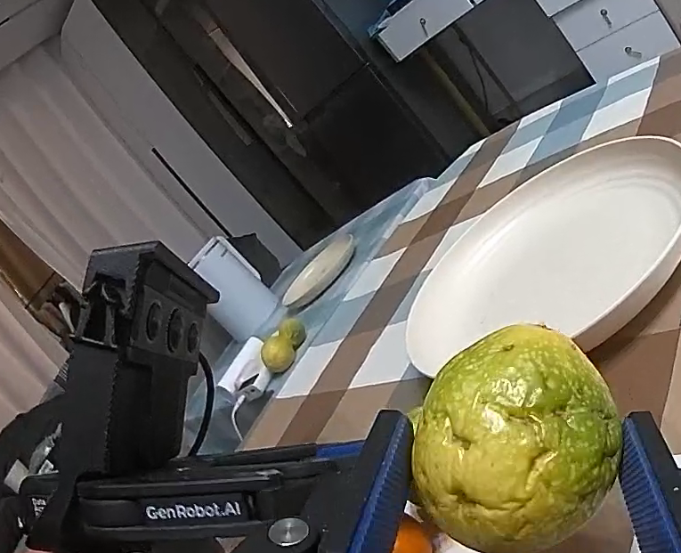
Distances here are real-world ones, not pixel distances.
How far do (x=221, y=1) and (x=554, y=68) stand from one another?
1.57 metres

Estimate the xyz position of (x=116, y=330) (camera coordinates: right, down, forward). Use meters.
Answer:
(-0.088, 0.019, 0.198)

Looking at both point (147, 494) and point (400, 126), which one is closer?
point (147, 494)

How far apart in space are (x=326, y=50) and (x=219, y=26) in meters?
0.67

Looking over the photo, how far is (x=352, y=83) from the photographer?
2224 millimetres

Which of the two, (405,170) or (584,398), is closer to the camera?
(584,398)

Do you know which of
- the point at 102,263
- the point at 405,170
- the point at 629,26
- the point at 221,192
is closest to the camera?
the point at 102,263

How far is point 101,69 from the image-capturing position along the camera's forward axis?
319.2cm

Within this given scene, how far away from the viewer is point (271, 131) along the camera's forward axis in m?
2.80

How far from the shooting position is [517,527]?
97 mm

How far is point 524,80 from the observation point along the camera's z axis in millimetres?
2299

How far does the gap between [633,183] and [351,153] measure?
2301mm

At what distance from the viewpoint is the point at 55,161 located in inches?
129.14

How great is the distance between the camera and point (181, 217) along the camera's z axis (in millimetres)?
3673

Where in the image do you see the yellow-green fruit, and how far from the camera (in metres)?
(519, 439), 0.098 metres

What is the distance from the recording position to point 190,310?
25.6cm

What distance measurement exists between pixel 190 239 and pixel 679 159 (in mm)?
3657

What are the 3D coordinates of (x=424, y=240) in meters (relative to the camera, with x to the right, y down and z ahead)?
(0.084, -0.036, 0.546)
